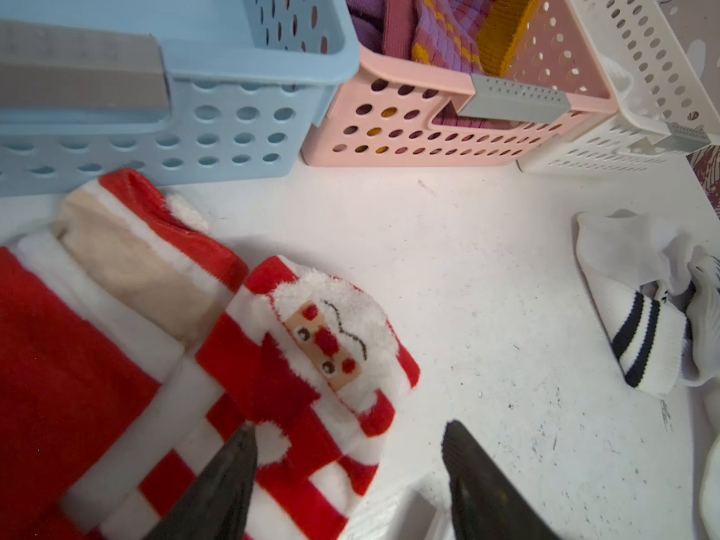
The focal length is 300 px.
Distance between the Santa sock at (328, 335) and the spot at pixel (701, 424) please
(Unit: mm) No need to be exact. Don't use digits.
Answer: three hundred eighty-three millimetres
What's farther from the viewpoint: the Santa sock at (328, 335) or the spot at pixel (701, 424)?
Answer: the spot at pixel (701, 424)
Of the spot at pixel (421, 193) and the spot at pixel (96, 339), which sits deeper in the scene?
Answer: the spot at pixel (421, 193)
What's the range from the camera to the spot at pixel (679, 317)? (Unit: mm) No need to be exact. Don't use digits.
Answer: two hundred sixty-nine millimetres
